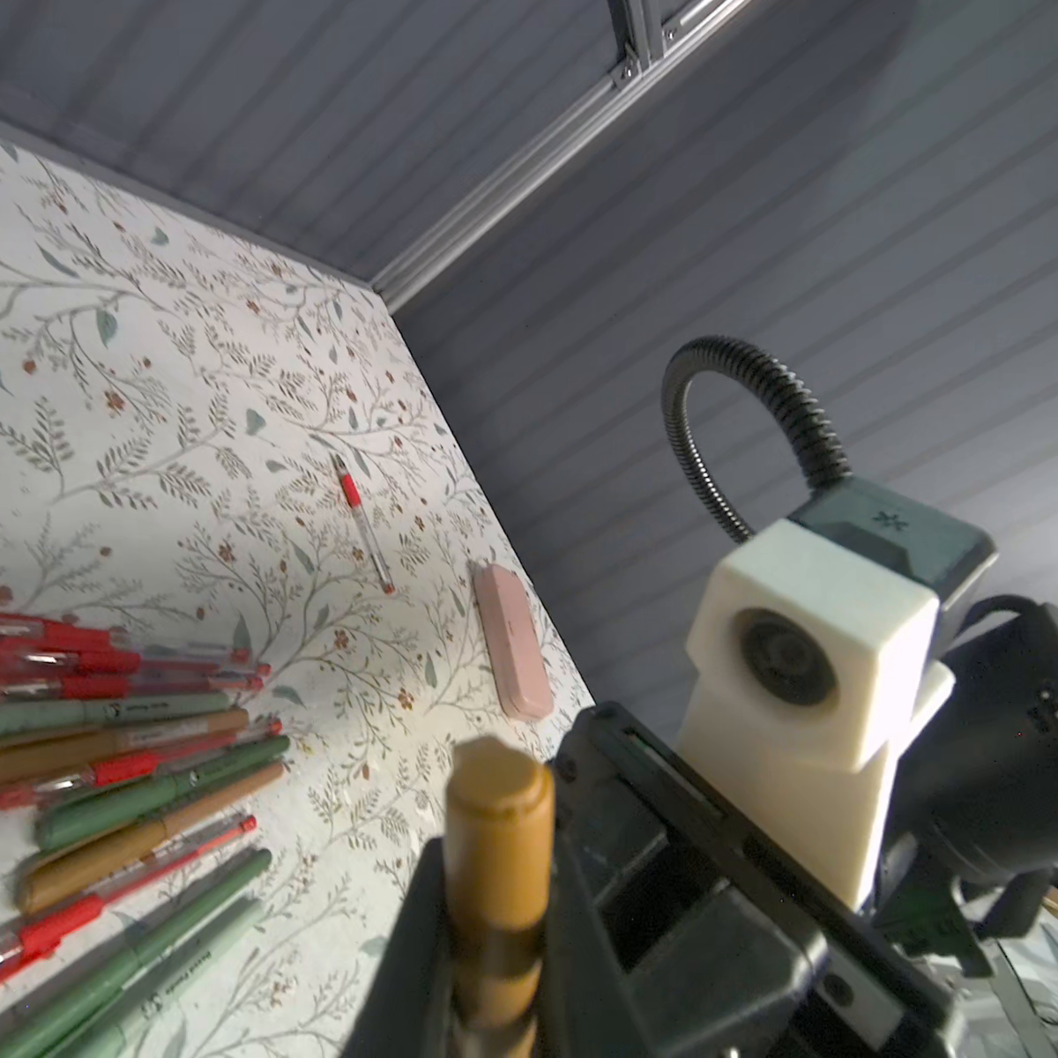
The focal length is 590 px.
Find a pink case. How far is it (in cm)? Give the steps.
Location: (503, 604)
Endpoints: (492, 564), (531, 721)
Span in pixels = sqrt((531 - 492)^2 + (721 - 564)^2) = 162 px
Real span: about 16.6 cm
Depth = focal length * real span / span in pixels = 590 * 16.6 / 162 = 60.5 cm
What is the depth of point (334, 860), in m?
0.362
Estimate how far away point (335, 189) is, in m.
0.685
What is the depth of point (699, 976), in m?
0.114
